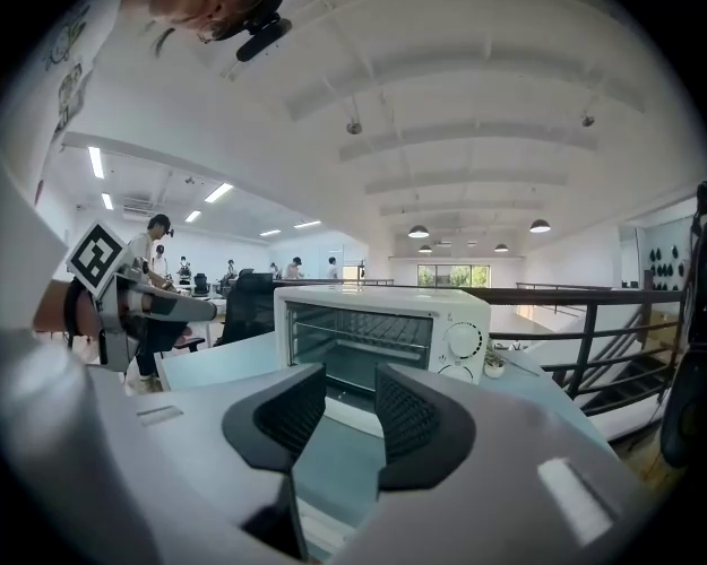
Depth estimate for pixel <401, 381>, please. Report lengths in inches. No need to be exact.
roughly 3 in
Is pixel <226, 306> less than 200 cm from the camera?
yes
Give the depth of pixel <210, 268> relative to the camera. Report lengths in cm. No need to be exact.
roughly 447 cm
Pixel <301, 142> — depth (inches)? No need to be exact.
roughly 93 in
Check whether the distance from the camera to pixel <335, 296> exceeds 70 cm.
no
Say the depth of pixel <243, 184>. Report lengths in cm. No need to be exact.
roughly 178 cm
